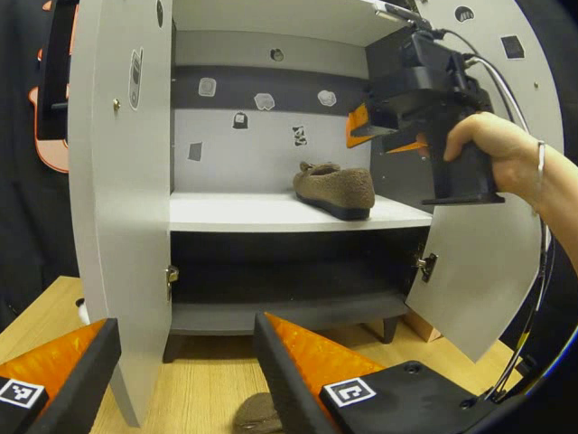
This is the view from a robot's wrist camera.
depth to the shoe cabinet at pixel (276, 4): 44.9 cm.
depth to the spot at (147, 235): 23.8 cm.
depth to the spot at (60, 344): 8.9 cm.
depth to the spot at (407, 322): 67.5 cm.
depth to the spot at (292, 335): 13.3 cm.
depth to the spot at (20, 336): 34.9 cm.
